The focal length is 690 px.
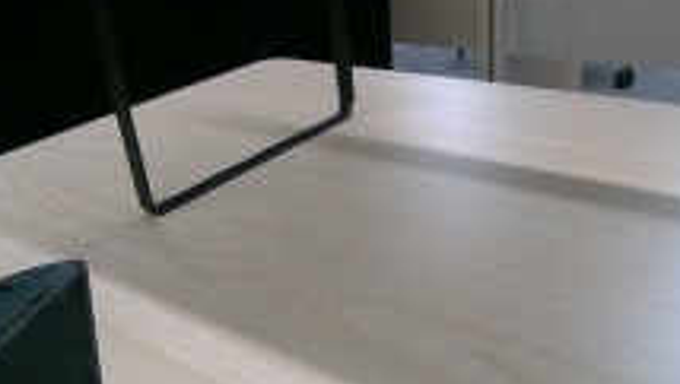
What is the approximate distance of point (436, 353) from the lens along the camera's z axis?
0.284 metres

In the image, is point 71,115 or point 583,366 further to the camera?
point 71,115

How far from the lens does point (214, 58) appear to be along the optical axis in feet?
5.490

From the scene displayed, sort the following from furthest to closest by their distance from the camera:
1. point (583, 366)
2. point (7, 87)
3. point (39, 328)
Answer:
point (7, 87) > point (583, 366) > point (39, 328)

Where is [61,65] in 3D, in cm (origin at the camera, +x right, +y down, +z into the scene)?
(-55.7, -25.3, 141.4)

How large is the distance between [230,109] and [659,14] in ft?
4.311

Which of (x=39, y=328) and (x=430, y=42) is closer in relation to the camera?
(x=39, y=328)

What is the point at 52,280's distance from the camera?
0.273ft

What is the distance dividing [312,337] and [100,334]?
101mm

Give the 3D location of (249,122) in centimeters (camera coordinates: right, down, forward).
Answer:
(-7.5, -5.7, 57.9)

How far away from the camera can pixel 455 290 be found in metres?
0.327

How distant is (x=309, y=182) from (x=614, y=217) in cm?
18.9

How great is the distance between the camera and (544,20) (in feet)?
5.775

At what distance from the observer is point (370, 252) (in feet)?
1.200

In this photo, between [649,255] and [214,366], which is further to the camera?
[649,255]

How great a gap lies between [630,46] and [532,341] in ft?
5.063

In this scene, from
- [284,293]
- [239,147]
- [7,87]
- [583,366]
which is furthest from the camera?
[7,87]

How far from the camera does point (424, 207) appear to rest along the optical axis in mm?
409

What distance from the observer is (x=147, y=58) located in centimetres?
157.2

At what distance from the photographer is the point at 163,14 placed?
5.149 feet

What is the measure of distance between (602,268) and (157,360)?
21.3 cm

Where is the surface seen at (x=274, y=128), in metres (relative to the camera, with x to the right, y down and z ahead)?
(-0.052, -0.050, 0.562)

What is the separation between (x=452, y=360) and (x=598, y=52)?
1.589 metres
